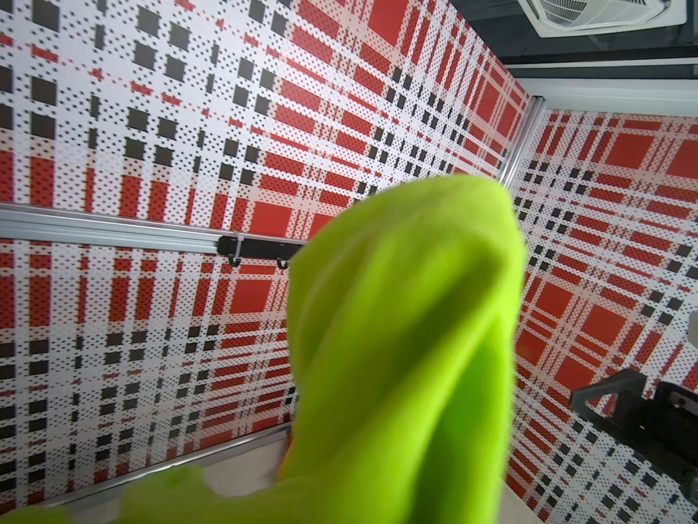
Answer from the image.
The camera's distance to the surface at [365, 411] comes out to 87 millimetres.
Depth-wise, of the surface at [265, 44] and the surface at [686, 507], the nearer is the surface at [265, 44].
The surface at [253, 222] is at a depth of 513 millimetres.
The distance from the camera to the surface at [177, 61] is 373 millimetres.
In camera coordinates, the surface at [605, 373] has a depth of 689 millimetres.
